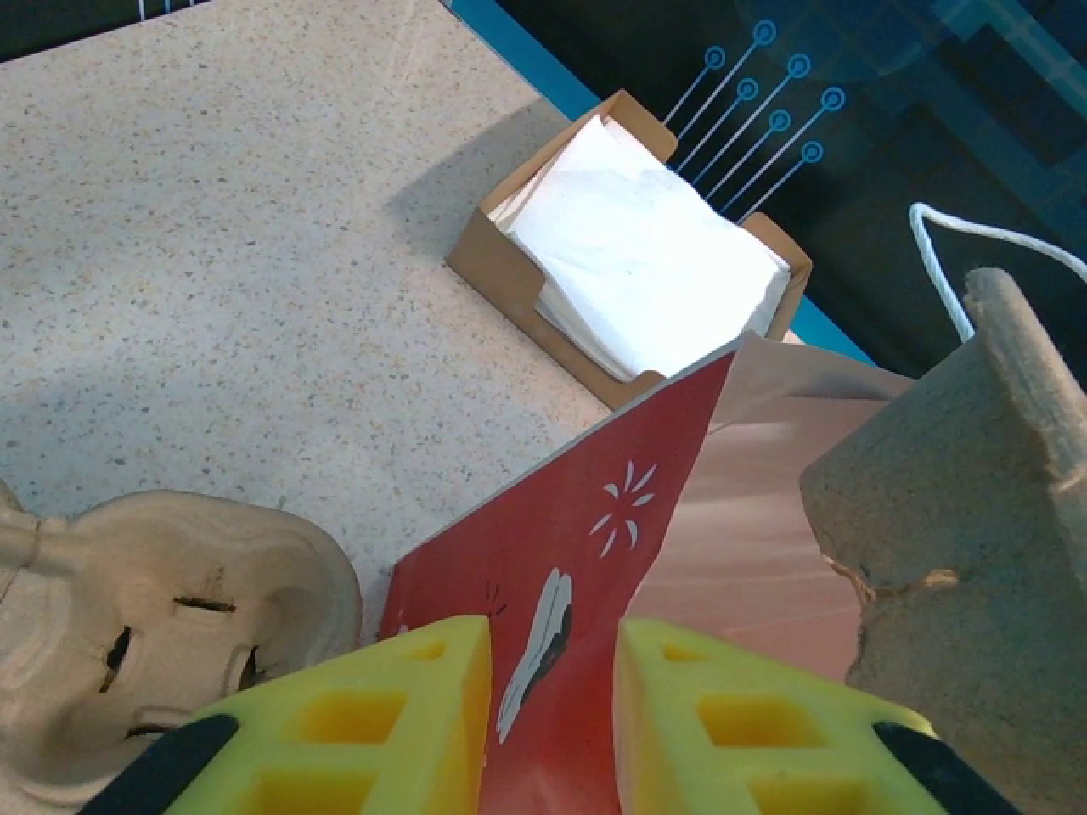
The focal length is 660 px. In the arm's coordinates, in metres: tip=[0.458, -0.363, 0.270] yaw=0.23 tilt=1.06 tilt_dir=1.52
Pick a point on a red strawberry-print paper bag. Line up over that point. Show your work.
Red strawberry-print paper bag: at (670, 462)
Spot straight below the gripper: (303, 737)
Offset right in the image ≈ 0.034 m
Offset up in the image ≈ 0.042 m
Image right, in the arm's axes = (cos(yaw), sin(yaw)) = (cos(0.23), sin(0.23)) = (0.974, 0.228)
Image up, in the arm's axes = (-sin(yaw), cos(yaw)) = (-0.228, 0.974)
Move = offset right × image right + offset up × image up = 0.034 × (0.974, 0.228) + 0.042 × (-0.228, 0.974) = (0.024, 0.049) m
Target = tip + move = (0.458, -0.363) + (0.024, 0.049) = (0.482, -0.314) m
Length of the move = √(0.024² + 0.049²) = 0.055 m
Already lined up (within 0.02 m)? 0.055 ≥ 0.02, so no
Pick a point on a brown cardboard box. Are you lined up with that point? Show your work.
Brown cardboard box: at (484, 255)
Spot straight below the gripper: (303, 737)
Offset right in the image ≈ 0.054 m
Offset up in the image ≈ 0.271 m
Image right, in the arm's axes = (cos(yaw), sin(yaw)) = (cos(0.23), sin(0.23)) = (0.974, 0.228)
Image up, in the arm's axes = (-sin(yaw), cos(yaw)) = (-0.228, 0.974)
Move = offset right × image right + offset up × image up = 0.054 × (0.974, 0.228) + 0.271 × (-0.228, 0.974) = (-0.009, 0.276) m
Target = tip + move = (0.458, -0.363) + (-0.009, 0.276) = (0.449, -0.087) m
Length of the move = √((-0.009)² + 0.276²) = 0.276 m
Lined up (within 0.02 m)? 0.276 ≥ 0.02, so no
